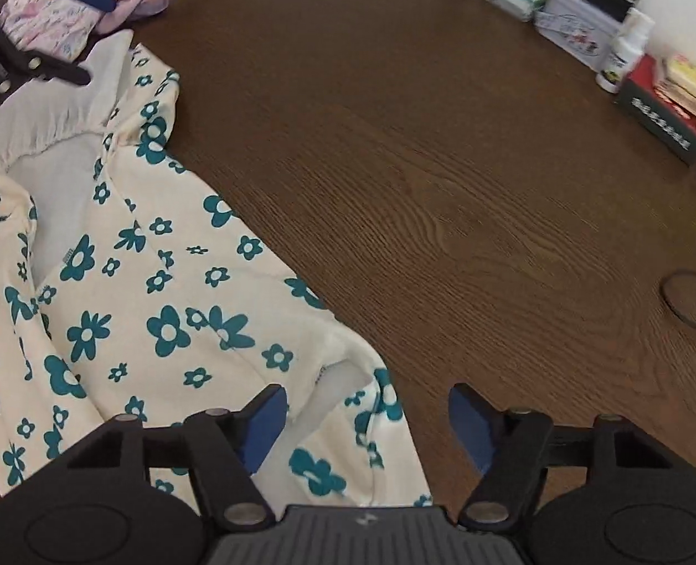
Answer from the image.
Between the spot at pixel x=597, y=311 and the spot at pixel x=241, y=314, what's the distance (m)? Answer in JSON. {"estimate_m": 0.218}
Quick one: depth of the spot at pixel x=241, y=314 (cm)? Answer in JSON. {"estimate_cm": 21.7}
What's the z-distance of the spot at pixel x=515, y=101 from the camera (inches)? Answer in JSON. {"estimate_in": 12.0}
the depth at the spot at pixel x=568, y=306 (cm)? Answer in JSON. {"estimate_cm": 23.3}
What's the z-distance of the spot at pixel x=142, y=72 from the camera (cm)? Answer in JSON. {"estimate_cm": 28.2}
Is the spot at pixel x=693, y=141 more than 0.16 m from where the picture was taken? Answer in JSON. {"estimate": true}
